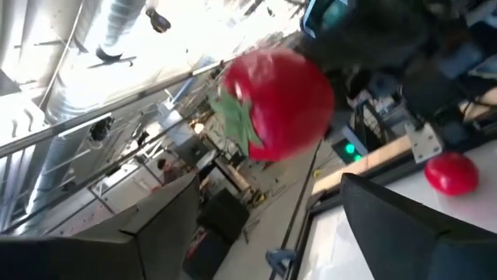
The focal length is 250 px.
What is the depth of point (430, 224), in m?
0.063
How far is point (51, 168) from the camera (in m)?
3.532
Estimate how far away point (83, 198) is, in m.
3.854
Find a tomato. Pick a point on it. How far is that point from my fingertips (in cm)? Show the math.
Where the fingertips would meet: pixel (273, 186), depth ≈ 11.0 cm
Tomato: pixel (451, 171), depth ≈ 37.5 cm
Forward = object depth - fingertip depth = 37.5 - 11.0 = 26.5 cm
Right of the fingertips ≈ 29.3 cm
Down from the fingertips ≈ 2.5 cm
Distance = √(forward² + right² + down²) = √(26.5² + 29.3² + 2.5²) = 39.6 cm
